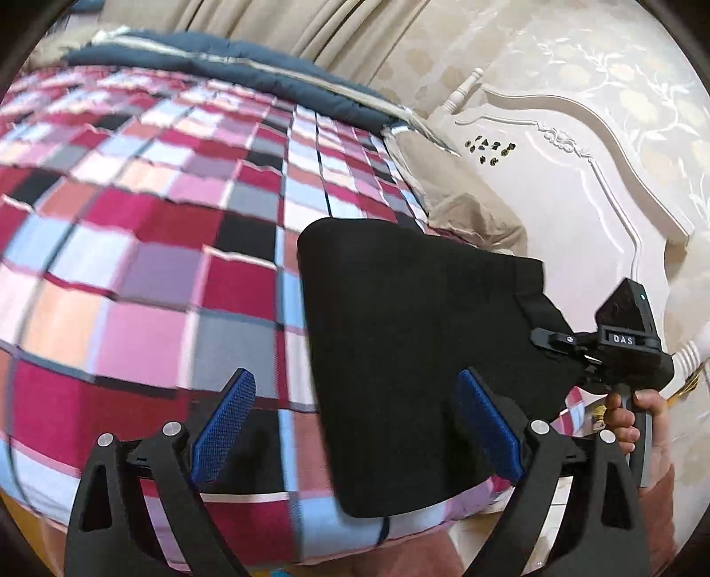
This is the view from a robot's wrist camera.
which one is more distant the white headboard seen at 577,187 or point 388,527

the white headboard seen at 577,187

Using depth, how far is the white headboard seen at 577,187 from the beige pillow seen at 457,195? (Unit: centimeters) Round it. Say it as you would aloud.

forty-six centimetres

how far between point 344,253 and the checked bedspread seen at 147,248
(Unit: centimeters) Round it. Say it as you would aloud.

sixteen centimetres

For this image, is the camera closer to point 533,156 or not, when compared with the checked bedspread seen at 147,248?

no

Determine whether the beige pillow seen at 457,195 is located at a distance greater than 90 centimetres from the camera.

no

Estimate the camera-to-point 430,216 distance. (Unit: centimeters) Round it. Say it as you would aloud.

fifty-one centimetres

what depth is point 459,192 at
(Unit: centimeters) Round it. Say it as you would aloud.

fifty-one centimetres

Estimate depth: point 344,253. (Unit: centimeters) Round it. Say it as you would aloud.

twenty centimetres

